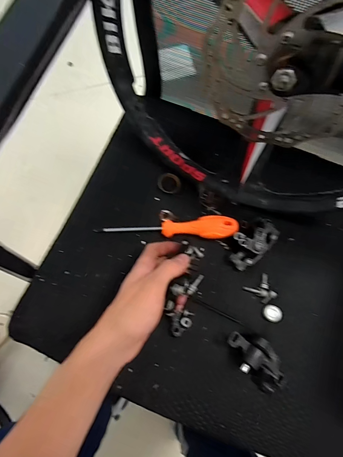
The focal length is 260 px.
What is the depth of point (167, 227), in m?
0.369
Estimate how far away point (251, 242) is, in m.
0.361
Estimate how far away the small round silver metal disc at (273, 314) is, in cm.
36.4
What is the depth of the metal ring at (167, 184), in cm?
40.6
